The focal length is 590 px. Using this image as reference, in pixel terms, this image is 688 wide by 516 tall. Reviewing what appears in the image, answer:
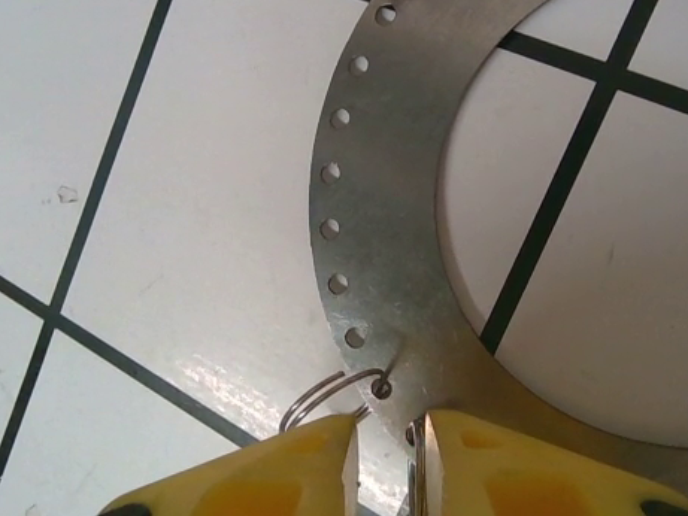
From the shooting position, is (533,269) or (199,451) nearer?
(533,269)

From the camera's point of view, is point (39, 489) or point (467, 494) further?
point (39, 489)

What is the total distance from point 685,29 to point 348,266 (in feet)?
0.253

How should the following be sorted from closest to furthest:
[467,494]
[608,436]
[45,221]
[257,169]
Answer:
[467,494]
[608,436]
[257,169]
[45,221]

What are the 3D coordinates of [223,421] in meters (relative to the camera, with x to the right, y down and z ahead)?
(-0.027, 0.037, 0.137)

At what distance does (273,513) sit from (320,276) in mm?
58

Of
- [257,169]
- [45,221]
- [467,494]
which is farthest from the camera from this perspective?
[45,221]

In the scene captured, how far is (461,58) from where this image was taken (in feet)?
0.369

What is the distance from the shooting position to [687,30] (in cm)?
9.8

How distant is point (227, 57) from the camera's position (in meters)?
0.132

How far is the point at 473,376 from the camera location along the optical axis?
0.115 metres

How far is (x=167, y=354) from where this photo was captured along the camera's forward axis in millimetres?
141

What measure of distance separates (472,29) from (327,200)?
0.045 m

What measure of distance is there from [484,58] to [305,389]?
0.255 ft

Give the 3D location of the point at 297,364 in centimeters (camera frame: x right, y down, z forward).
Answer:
(-1.0, 2.3, 12.9)

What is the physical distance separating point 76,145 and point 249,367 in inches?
2.80

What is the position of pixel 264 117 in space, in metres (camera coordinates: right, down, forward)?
(-0.017, -0.031, 0.129)

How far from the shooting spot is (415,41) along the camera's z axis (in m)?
0.116

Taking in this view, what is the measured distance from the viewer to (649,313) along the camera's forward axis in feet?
0.338

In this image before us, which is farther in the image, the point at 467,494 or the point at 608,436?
the point at 608,436

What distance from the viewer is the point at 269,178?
0.425 feet

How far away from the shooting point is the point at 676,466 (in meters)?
0.103

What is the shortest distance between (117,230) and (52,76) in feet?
0.144
